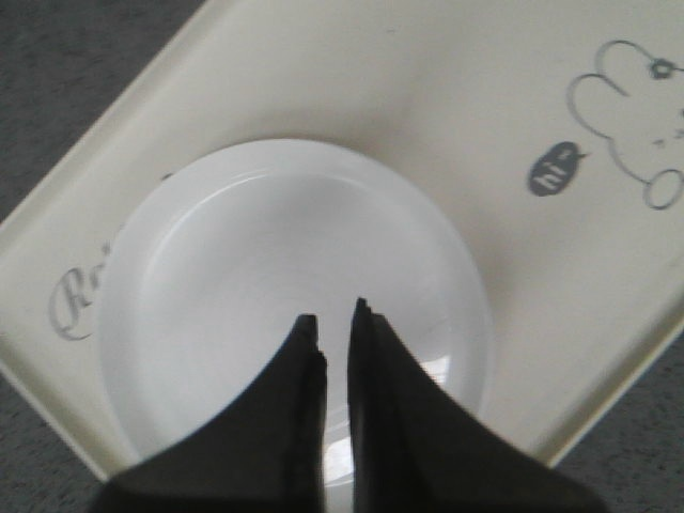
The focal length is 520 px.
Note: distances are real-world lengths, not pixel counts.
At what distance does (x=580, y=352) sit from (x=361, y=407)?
179 millimetres

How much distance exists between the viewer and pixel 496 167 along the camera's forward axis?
0.257 meters

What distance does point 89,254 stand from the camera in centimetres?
26.9

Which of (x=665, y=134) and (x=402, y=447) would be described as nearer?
(x=402, y=447)

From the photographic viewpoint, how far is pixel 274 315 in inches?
10.13

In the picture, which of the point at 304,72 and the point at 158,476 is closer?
the point at 158,476

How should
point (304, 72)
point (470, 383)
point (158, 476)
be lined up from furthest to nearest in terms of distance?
1. point (304, 72)
2. point (470, 383)
3. point (158, 476)

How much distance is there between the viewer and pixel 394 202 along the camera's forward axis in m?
0.247

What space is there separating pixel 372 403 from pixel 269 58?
217 millimetres

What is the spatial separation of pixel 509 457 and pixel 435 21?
24.3 cm

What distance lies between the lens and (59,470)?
0.262 metres

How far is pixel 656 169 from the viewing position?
251 millimetres

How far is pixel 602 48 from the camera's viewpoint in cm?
25.9

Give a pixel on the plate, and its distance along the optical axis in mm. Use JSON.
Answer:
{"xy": [266, 245], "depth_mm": 261}

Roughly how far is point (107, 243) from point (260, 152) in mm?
94

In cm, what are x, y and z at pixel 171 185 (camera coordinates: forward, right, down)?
(25.0, -8.2, -2.3)

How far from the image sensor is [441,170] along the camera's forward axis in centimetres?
25.9

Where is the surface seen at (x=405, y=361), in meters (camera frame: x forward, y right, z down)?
(0.099, 0.012, 0.024)
